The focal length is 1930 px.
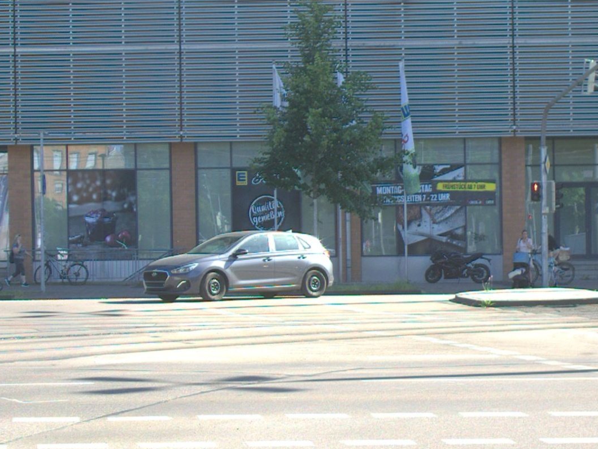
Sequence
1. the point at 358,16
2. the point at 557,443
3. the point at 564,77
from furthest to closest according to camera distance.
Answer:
the point at 564,77, the point at 358,16, the point at 557,443

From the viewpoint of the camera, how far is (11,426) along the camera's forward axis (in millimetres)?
14503

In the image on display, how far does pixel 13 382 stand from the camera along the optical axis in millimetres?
18083

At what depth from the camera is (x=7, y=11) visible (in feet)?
206

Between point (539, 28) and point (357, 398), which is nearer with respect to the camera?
point (357, 398)

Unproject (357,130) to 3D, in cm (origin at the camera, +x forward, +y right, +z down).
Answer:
(5400, 163, -260)

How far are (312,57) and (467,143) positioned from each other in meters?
5.77

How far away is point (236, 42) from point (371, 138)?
10.2m

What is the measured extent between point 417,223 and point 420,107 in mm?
4311

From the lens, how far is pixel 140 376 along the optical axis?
62.2ft

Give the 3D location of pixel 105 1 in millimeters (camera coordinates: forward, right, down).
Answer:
(62605, -6241, -7146)

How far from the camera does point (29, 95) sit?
62641mm

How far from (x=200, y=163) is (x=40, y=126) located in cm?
529

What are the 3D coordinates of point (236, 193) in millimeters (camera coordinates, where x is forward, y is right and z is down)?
(63147, -2031, -994)

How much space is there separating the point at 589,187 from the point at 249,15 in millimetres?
12793

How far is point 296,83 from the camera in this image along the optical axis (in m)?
60.7

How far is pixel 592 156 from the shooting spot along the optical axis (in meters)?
65.0

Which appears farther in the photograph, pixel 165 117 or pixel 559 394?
pixel 165 117

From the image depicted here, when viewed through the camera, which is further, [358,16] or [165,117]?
[165,117]

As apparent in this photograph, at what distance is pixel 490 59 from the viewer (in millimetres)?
62322

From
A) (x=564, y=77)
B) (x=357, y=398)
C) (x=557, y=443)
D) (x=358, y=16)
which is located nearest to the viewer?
(x=557, y=443)

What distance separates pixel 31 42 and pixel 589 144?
18.8 meters

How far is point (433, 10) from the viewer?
6249 cm
